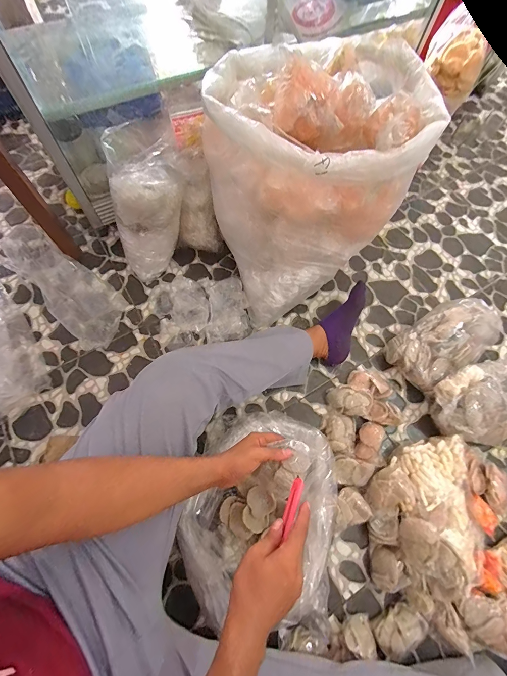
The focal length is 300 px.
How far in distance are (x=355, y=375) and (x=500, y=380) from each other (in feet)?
1.117

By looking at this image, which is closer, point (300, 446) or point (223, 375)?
point (300, 446)

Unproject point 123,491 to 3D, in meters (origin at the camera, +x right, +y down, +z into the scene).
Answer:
(-0.171, 0.203, 0.396)

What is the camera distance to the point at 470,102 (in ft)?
4.189

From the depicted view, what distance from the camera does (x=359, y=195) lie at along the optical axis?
60.6 cm

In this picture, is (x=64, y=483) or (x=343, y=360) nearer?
(x=64, y=483)

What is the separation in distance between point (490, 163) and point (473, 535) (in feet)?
4.284

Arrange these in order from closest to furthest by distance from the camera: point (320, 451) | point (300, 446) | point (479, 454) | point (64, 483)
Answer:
point (64, 483)
point (300, 446)
point (320, 451)
point (479, 454)

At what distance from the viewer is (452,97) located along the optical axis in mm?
987

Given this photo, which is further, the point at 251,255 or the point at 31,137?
the point at 31,137

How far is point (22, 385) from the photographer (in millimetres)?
730

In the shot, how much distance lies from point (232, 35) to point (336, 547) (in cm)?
124.7

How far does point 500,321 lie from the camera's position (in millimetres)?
887

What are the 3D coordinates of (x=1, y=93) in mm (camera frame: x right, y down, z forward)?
(-909, -880, 1078)

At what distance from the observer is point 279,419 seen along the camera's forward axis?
69.6 cm

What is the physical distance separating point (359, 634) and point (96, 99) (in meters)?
1.269

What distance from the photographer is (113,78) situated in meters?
0.705

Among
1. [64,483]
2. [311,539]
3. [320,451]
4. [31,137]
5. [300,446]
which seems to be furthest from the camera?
[31,137]

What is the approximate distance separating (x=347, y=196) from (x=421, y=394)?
549 mm

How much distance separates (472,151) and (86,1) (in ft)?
6.389

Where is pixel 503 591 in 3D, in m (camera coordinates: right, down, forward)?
(0.511, 0.518, 0.613)

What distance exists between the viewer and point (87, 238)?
0.970m

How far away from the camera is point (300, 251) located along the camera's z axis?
742 mm
